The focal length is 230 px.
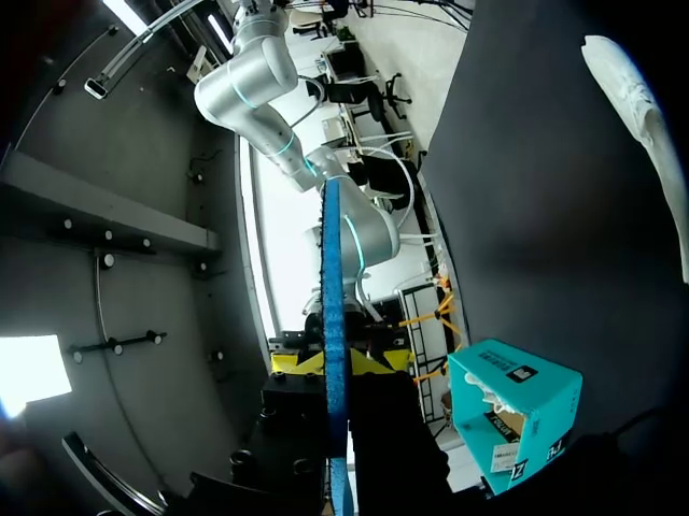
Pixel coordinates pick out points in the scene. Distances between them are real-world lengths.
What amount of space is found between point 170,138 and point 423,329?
187.38 inches

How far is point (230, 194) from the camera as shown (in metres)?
3.156

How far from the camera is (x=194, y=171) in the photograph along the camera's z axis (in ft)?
9.599

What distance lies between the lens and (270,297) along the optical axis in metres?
3.327

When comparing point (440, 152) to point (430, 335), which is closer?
point (440, 152)

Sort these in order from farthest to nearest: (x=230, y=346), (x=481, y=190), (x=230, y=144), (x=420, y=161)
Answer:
(x=230, y=144)
(x=230, y=346)
(x=420, y=161)
(x=481, y=190)

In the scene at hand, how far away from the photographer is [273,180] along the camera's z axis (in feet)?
11.431

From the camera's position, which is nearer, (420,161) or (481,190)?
(481,190)

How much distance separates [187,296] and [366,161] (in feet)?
8.817

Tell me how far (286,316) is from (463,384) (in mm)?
3010

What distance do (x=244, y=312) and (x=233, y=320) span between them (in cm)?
24.1

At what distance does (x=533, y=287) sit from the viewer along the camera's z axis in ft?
1.146

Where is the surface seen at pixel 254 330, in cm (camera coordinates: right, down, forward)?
(-123.1, 94.2, 293.7)

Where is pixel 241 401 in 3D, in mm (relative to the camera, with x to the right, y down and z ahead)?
(-1538, 2113, 2768)

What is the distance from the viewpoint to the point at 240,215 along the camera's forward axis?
3042mm

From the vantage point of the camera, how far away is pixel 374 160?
2132 mm

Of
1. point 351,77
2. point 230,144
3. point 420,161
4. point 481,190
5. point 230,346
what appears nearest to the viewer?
point 481,190

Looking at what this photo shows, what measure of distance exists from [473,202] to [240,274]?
3089 millimetres

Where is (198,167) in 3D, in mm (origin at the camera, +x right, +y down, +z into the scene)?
(-2439, -1642, 3049)

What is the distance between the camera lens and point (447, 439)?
90.10 inches

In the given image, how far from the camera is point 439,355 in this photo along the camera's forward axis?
2.971 metres

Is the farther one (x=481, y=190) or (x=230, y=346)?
(x=230, y=346)

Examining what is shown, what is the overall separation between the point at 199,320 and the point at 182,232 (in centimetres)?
120.1
